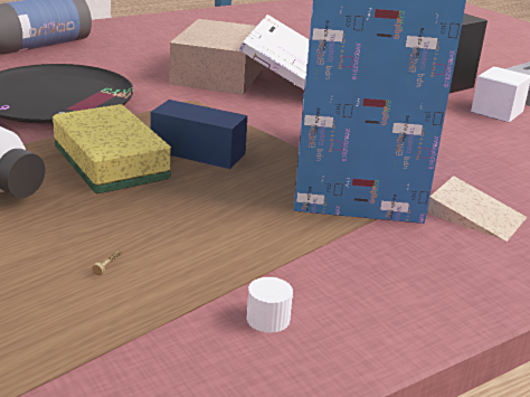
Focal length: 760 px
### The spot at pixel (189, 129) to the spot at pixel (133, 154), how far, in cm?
Around 6cm

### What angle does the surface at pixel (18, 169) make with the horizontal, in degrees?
Around 89 deg

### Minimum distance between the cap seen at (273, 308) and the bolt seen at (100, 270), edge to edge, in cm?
Around 9cm

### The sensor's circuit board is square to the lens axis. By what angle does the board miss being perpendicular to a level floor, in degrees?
Around 28 deg

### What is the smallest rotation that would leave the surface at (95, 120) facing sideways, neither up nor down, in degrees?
Around 90 deg

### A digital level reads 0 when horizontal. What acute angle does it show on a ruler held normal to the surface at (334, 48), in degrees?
Around 0 deg

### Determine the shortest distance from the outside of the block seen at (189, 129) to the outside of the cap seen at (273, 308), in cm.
Around 17cm

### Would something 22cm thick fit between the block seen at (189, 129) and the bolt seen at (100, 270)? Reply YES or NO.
NO

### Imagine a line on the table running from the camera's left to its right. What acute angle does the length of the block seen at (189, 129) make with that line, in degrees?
Around 21 deg

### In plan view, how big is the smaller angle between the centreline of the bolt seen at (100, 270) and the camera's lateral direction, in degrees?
Around 65 deg

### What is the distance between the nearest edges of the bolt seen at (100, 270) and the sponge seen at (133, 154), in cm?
Around 8cm

